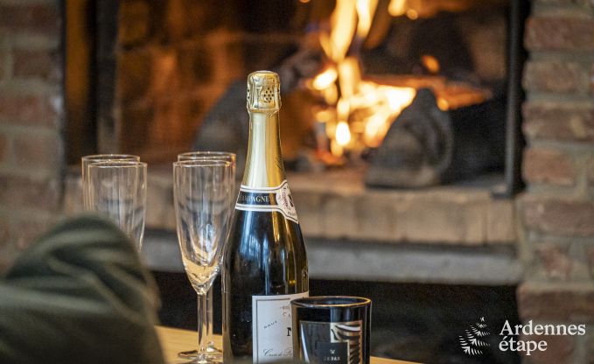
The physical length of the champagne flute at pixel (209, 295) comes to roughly 0.7 ft.
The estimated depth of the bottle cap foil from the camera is 4.8 ft.
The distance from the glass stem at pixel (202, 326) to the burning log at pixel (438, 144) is 3.6 ft.
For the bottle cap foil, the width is 0.1 ft.
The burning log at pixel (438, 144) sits 8.4 ft from the camera.
